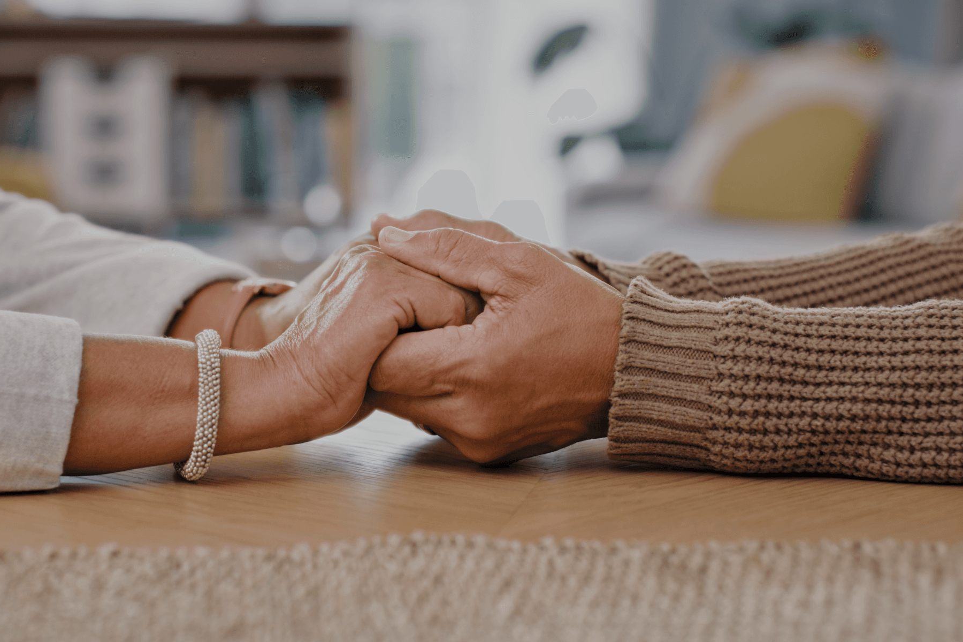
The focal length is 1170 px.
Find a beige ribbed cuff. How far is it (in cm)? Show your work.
Position in the image: (664, 377)
Edge pixels: (661, 463), (667, 294)
Size in the image = sqrt((667 - 661)^2 + (463 - 294)^2) = 169 px
Real size: about 9.2 cm
Distance = focal length * real size / size in the image = 1170 * 9.2 / 169 = 63.7 cm
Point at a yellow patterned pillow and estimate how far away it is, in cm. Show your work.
Position in the image: (781, 138)
Edge pixels: (665, 201), (885, 83)
Size in the image = sqrt((885 - 665)^2 + (201 - 83)^2) = 250 px
Real size: about 40.5 cm
Distance = focal length * real size / size in the image = 1170 * 40.5 / 250 = 189.5 cm
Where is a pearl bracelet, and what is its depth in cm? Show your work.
Position in the image: (205, 406)
Edge pixels: (195, 480), (214, 330)
Size in the image = sqrt((214 - 195)^2 + (480 - 330)^2) = 151 px
Real size: about 8.0 cm
Distance = focal length * real size / size in the image = 1170 * 8.0 / 151 = 62.0 cm
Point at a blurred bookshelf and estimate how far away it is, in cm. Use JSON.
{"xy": [214, 120], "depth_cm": 247.6}
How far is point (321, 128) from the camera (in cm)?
249.0
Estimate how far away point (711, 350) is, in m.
0.632
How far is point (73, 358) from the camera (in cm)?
60.4
